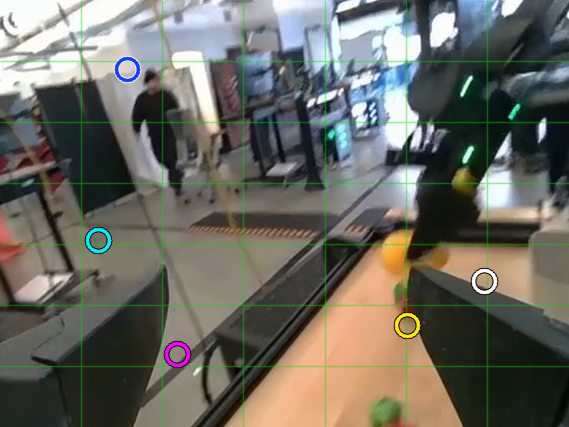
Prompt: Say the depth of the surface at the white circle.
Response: 2.0 ft

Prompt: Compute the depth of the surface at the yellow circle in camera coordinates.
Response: 1.8 ft

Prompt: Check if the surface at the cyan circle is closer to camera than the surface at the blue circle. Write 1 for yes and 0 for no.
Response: 1

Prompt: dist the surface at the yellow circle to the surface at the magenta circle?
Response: 5.8 ft

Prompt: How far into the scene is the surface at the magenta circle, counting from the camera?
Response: 6.7 ft

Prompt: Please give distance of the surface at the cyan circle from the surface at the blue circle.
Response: 7.9 ft

